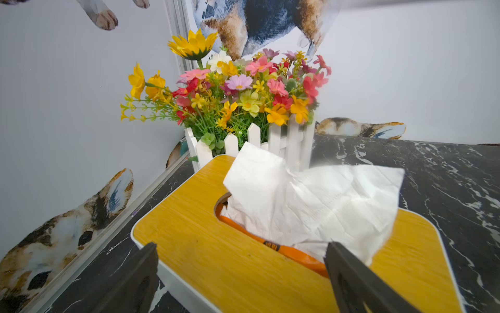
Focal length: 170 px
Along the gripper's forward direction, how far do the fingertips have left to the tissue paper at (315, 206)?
Approx. 2.1 cm.
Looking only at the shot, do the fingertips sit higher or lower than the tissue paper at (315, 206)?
The fingertips are lower in the shot.
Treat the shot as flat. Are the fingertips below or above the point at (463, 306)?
The fingertips appear above the point at (463, 306) in the shot.
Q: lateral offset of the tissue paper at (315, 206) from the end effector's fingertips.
Just about 4.4 cm to the right.
